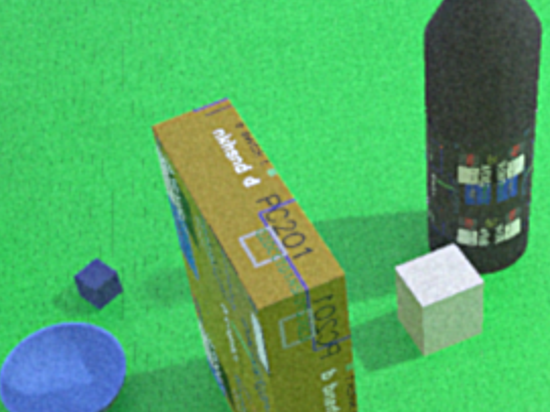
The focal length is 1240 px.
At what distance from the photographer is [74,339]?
43.16 inches

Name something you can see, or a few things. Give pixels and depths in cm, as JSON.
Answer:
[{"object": "block", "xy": [439, 299], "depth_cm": 102.5}, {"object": "box", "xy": [268, 313], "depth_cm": 76.2}, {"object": "cube", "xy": [98, 283], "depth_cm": 112.8}]

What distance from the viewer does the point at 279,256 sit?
78.3cm

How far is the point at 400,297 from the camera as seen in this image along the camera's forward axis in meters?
1.070

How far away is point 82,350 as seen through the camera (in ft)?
3.595
